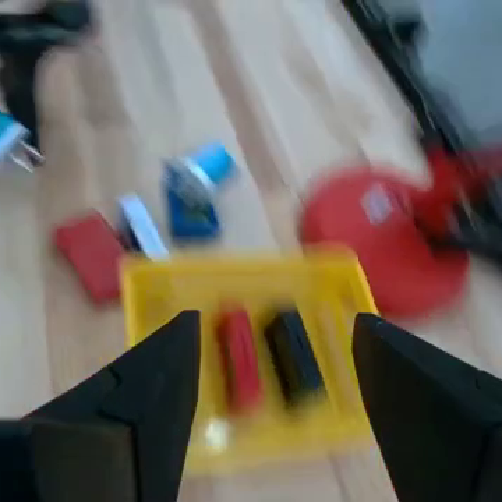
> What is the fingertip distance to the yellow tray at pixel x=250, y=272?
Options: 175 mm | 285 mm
175 mm
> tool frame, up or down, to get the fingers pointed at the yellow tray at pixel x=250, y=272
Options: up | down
down
